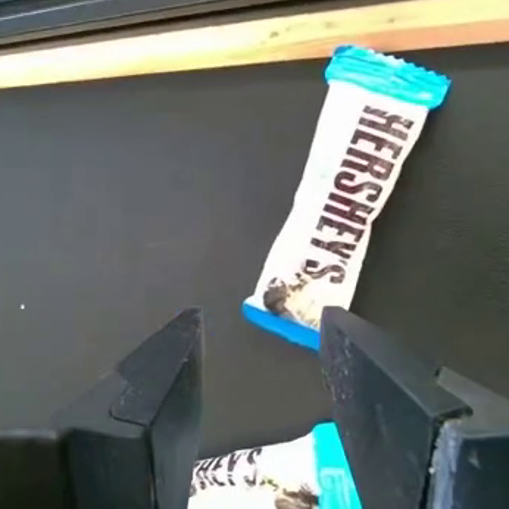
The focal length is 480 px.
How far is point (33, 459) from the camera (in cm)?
3.4
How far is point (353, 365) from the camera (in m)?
0.084
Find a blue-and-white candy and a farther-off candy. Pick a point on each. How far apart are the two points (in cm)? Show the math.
Blue-and-white candy: pixel (250, 465), depth ~ 15.4 cm
Farther-off candy: pixel (342, 200), depth ~ 13.6 cm
Offset in the image plane ~ 8.8 cm
Depth offset = 15.4 - 13.6 = 1.8 cm
Straight-line distance = sqrt(offset in the image plane**2 + depth offset**2) = sqrt(8.8**2 + 1.8**2) = 9.0 cm
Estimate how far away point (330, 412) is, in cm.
15.5
